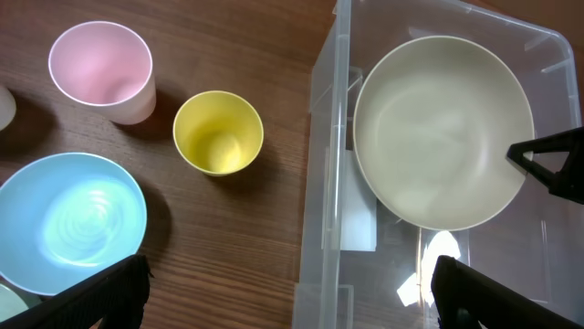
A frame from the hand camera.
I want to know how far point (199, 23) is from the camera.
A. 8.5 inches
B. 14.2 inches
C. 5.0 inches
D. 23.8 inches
B
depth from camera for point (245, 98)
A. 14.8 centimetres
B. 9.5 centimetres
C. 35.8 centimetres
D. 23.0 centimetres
C
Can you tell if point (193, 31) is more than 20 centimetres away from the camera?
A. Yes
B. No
A
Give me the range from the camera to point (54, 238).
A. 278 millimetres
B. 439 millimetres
A
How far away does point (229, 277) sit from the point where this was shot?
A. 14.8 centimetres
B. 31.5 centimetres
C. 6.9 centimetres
B
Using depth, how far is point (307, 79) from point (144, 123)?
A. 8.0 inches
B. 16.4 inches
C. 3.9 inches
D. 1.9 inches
A
